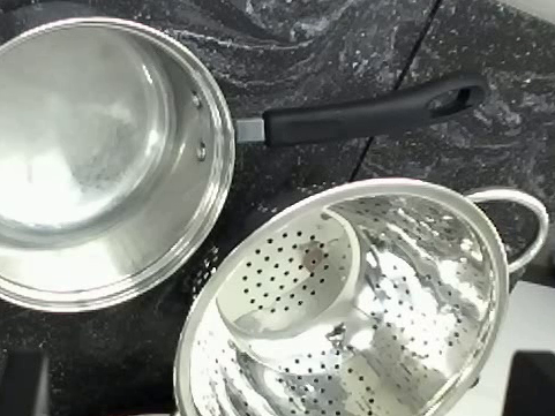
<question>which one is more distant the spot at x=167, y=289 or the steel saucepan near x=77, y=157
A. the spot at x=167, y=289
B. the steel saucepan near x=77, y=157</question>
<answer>A.</answer>
